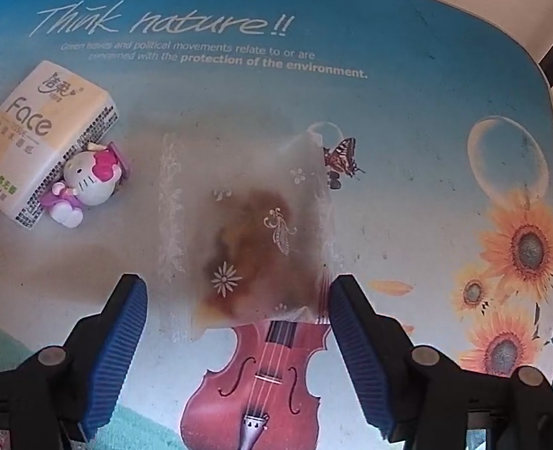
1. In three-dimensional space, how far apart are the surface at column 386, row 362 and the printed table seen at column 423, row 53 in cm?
about 16.5 centimeters
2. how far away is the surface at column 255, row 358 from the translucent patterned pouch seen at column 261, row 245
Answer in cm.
about 4.2 centimeters
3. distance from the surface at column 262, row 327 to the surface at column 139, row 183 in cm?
about 7.5 centimeters
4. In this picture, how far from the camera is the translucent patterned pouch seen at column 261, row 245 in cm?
about 14.3 centimeters
